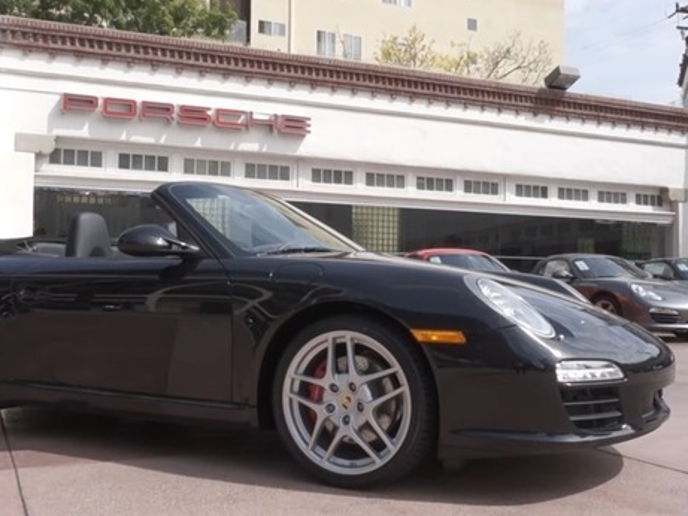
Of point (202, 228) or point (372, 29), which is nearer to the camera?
point (202, 228)

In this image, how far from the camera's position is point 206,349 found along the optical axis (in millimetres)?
3739

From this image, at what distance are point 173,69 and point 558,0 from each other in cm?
3284

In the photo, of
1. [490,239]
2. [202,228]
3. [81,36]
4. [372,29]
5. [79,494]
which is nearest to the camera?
[79,494]

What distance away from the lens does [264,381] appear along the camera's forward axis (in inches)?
144

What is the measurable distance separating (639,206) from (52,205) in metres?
13.2

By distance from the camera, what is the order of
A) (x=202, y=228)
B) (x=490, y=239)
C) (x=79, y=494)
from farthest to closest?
(x=490, y=239) > (x=202, y=228) > (x=79, y=494)

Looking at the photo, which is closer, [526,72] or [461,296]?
[461,296]

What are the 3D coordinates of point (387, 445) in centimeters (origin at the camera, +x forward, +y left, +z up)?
(342, -17, -74)

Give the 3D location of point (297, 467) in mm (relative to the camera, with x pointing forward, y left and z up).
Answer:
(3803, 207, -933)

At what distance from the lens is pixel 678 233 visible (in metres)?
20.3

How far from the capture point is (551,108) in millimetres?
18845

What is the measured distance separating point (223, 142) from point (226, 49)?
167cm

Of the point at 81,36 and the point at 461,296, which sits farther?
the point at 81,36

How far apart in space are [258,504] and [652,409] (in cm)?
173

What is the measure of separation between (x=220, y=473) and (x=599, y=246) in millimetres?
16942

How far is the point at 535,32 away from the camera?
42.1 meters

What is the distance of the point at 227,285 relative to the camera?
3726mm

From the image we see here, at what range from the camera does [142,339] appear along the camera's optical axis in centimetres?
390

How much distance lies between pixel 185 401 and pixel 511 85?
1564cm

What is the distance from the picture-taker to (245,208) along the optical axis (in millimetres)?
4288

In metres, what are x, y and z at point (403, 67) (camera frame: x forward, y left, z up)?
(17.22, -1.20, 3.83)

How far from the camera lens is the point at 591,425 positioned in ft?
11.0
